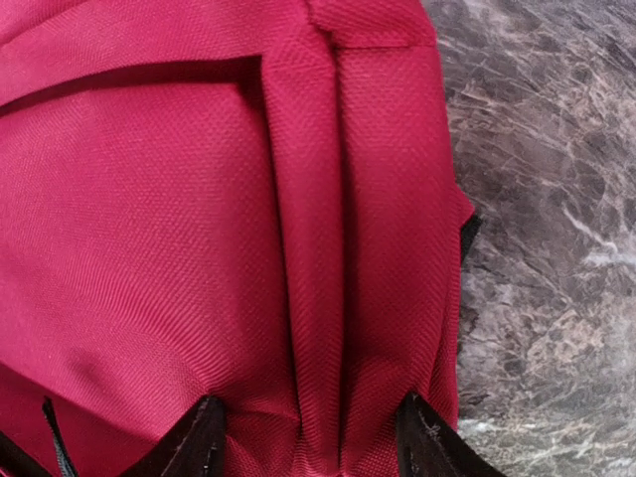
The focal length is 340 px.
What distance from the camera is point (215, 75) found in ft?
0.255

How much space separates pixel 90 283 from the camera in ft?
0.314

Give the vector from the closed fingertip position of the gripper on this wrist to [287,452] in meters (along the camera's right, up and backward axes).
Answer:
(-0.006, -0.009, 0.010)

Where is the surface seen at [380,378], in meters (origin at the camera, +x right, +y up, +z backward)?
(0.017, -0.034, -0.078)

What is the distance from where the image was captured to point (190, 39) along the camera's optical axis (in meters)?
0.075

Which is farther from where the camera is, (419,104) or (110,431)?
(110,431)

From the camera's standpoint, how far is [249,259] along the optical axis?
79 mm

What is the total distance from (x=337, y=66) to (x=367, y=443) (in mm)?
96

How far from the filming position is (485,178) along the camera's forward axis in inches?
3.41

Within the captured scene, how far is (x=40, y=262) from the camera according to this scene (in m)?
0.102

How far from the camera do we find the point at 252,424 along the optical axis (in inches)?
3.26

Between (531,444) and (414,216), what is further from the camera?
(531,444)

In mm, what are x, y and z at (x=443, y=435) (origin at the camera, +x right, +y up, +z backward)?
(29, -43, -61)

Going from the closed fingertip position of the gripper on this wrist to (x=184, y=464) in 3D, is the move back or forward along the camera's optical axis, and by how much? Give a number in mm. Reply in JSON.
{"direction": "back", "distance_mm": 38}

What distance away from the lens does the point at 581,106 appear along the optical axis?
0.245 feet

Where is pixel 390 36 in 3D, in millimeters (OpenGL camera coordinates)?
(18, 44, -64)

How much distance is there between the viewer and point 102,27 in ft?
0.252

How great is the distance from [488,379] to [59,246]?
152 mm

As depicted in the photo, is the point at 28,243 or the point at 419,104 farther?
the point at 28,243

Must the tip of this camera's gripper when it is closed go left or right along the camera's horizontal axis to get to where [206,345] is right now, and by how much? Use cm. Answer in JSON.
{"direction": "left", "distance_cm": 2.7}

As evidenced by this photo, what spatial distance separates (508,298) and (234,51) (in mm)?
102

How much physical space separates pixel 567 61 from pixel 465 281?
0.254 feet

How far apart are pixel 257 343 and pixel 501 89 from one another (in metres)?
0.097

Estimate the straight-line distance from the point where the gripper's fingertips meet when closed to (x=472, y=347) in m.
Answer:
0.054

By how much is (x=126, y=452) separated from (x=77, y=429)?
2.7 centimetres
